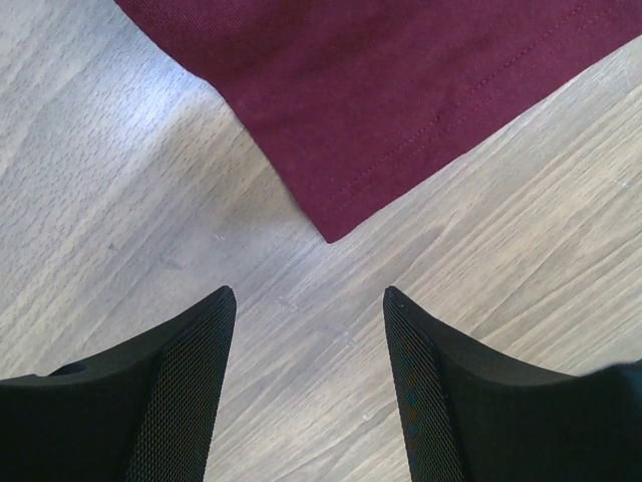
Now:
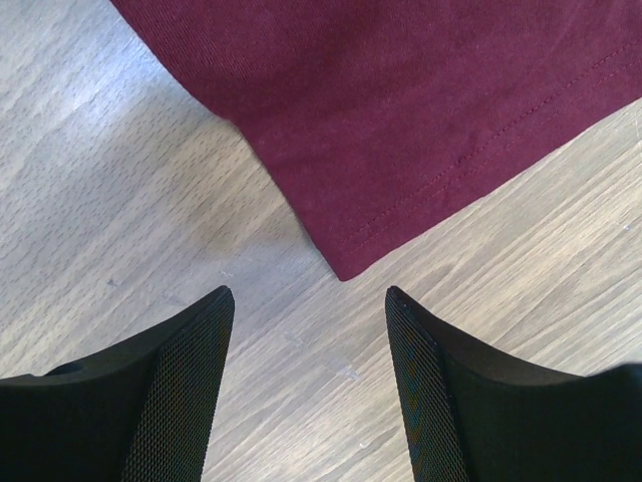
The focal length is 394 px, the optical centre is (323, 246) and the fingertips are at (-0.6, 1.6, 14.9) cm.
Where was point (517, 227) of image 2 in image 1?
[507, 186]
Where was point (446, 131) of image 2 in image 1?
[421, 86]
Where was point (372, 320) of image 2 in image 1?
[365, 285]
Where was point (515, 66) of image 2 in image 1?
[485, 16]
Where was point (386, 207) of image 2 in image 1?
[367, 166]
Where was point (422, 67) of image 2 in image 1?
[391, 22]
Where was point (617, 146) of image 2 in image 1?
[607, 97]
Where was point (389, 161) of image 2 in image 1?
[366, 119]
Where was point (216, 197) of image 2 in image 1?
[203, 160]
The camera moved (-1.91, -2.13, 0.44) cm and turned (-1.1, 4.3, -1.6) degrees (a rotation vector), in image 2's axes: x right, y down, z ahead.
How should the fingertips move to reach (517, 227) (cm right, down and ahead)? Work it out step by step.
In image 1: (507, 186)
Lens distortion: small
Corrected for the turn = (507, 186) rotated by (1.1, -4.3, 1.6) degrees = (474, 185)
Disparity in x = 474 - 517 = -43 px
Pixels from centre = 474 - 323 = 151 px
Depth = (focal length * move right - pixels from centre * move ahead) / disparity = (394 * (-1.91) - 151 * 0.44) / (-43) = (-752.54 - 66.44) / (-43) = -818.98 / (-43) = 19.0 cm
Right of the camera = (x - centre x) * depth / focal length = (517 - 323) * 19.0 / 394 = 9.4 cm
Down from the camera = (y - centre y) * depth / focal length = (227 - 246) * 19.0 / 394 = -0.9 cm
From the fingertips = (right, down, depth) - fingertips = (9.4, -0.9, 19.0) - (-0.6, 1.6, 14.9) = (10.0, -2.5, 4.1) cm
Between the fingers? no
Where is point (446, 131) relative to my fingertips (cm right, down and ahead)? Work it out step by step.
In image 1: (421, 86)
Lens distortion: small
Corrected for the turn = (421, 86) rotated by (1.1, -4.3, 1.6) degrees = (395, 82)
Disparity in x = 395 - 446 = -51 px
Pixels from centre = 395 - 323 = 72 px
Depth = (focal length * move right - pixels from centre * move ahead) / disparity = (394 * (-1.91) - 72 * 0.44) / (-51) = (-752.54 - 31.68) / (-51) = -784.22 / (-51) = 15.4 cm
Right of the camera = (x - centre x) * depth / focal length = (446 - 323) * 15.4 / 394 = 4.8 cm
Down from the camera = (y - centre y) * depth / focal length = (131 - 246) * 15.4 / 394 = -4.5 cm
From the fingertips = (right, down, depth) - fingertips = (4.8, -4.5, 15.4) - (-0.6, 1.6, 14.9) = (5.4, -6.1, 0.5) cm
Between the fingers? no
